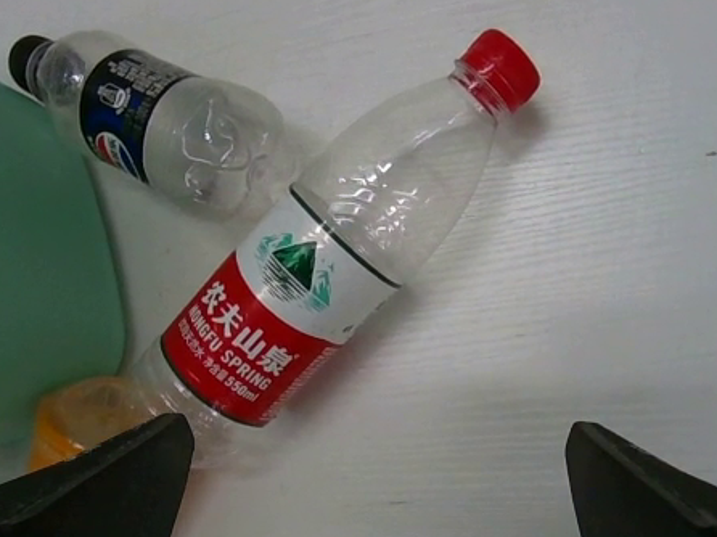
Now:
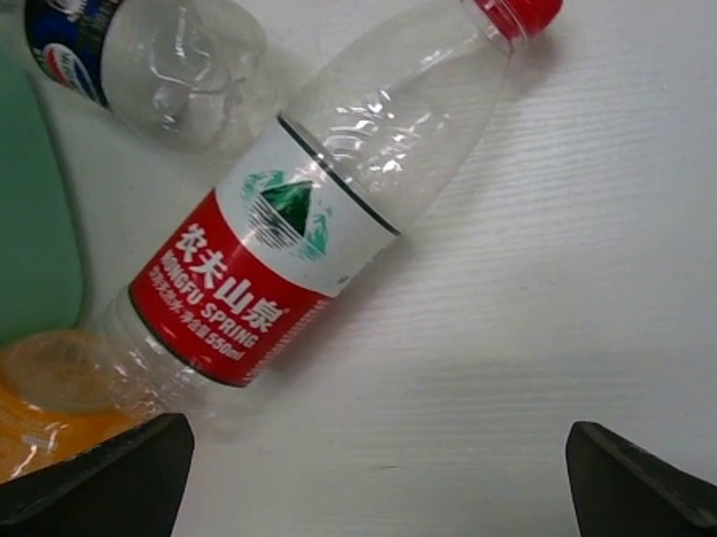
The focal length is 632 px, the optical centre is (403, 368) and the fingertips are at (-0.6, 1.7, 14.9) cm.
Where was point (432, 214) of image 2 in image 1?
[432, 268]
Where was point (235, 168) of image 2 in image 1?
[252, 232]
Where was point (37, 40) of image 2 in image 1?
[90, 130]
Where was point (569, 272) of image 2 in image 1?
[562, 320]
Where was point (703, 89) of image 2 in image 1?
[678, 151]
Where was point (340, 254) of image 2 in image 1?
[343, 306]
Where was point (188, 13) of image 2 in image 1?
[215, 104]
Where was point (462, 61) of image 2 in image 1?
[454, 133]
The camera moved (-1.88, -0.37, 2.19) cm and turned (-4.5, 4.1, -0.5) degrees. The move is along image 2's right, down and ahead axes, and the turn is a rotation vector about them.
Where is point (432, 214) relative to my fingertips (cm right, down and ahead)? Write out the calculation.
In image 1: (432, 268)
Lens distortion: small
With the camera's turn undone = (432, 268) rotated by (4.5, -4.1, 0.5) degrees = (388, 217)
Disparity in x = 388 - 432 = -44 px
Pixels from centre = 388 - 403 = -15 px
Depth = (focal length × move right - pixels from centre × move ahead) / disparity = (632 × (-1.88) - (-15) × 2.19) / (-44) = (-1188.16 - (-32.85)) / (-44) = -1155.31 / (-44) = 26.3 cm
Right of the camera = (x - centre x) × depth / focal length = (432 - 403) × 26.3 / 632 = 1.2 cm
Down from the camera = (y - centre y) × depth / focal length = (214 - 368) × 26.3 / 632 = -6.4 cm
From the fingertips = (right, down, depth) - fingertips = (1.2, -6.4, 26.3) - (-0.6, 1.7, 14.9) = (1.8, -8.1, 11.4) cm
Would closing now pinch that exact spot? no
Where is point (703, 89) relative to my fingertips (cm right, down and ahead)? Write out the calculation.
In image 1: (678, 151)
Lens distortion: small
With the camera's turn undone = (678, 151) rotated by (4.5, -4.1, 0.5) degrees = (635, 103)
Disparity in x = 635 - 703 = -68 px
Pixels from centre = 635 - 403 = 232 px
Depth = (focal length × move right - pixels from centre × move ahead) / disparity = (632 × (-1.88) - 232 × 2.19) / (-68) = (-1188.16 - 508.08) / (-68) = -1696.24 / (-68) = 24.9 cm
Right of the camera ≈ 12.0 cm
Down from the camera ≈ -11.2 cm
From the fingertips = (right, down, depth) - fingertips = (12.0, -11.2, 24.9) - (-0.6, 1.7, 14.9) = (12.6, -12.9, 10.0) cm
Would closing now pinch that exact spot? no
